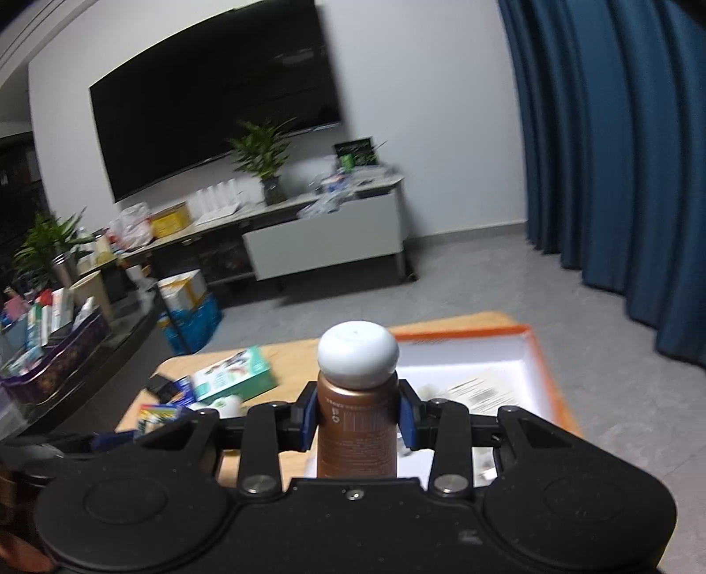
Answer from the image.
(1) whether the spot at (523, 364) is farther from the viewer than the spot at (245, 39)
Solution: No
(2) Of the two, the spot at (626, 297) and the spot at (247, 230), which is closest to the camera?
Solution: spot at (626, 297)
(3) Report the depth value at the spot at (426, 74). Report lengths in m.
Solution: 1.31
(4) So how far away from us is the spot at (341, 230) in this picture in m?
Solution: 1.26
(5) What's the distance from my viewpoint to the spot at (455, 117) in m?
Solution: 1.42
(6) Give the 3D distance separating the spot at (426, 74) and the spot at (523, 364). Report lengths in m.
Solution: 1.58
